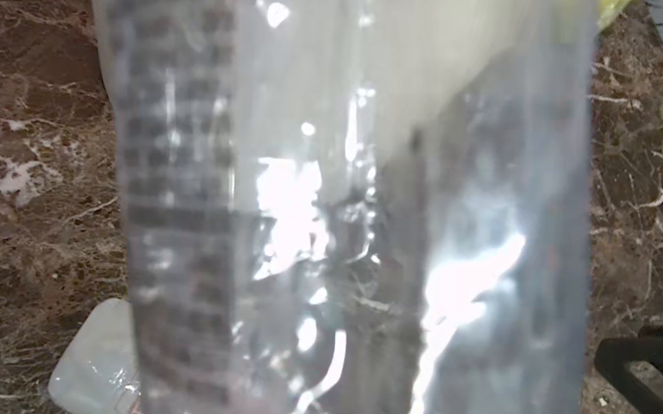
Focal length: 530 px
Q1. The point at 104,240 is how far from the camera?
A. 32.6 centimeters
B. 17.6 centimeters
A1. A

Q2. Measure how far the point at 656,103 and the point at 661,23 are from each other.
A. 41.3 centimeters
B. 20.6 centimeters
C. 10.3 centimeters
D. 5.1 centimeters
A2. B

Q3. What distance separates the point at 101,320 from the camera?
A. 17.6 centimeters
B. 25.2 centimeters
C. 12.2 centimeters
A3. B

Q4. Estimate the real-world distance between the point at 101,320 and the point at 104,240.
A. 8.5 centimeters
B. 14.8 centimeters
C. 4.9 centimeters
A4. A

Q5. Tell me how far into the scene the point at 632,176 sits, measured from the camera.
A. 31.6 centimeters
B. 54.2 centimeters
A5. B

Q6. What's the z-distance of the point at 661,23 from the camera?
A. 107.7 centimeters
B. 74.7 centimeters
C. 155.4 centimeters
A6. B

